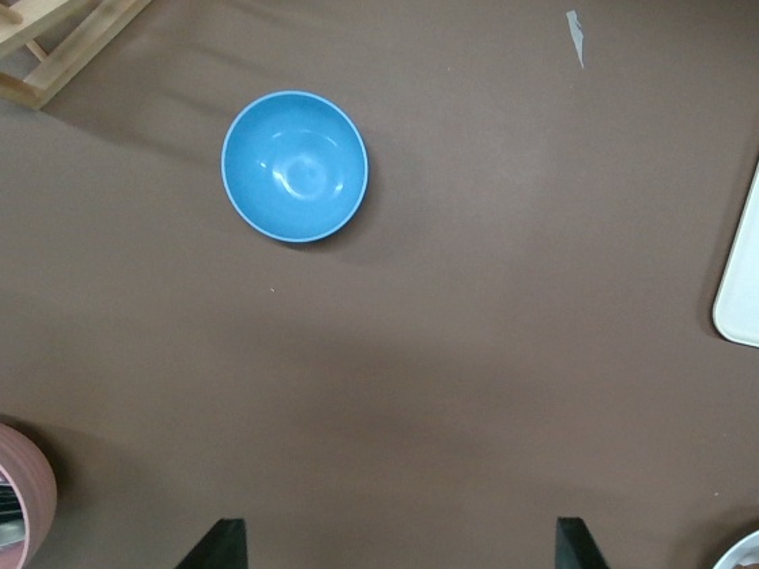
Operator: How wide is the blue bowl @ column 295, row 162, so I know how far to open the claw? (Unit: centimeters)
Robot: Roughly 13.4 centimeters.
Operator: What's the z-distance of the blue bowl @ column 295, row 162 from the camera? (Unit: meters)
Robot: It's about 0.514 meters away.
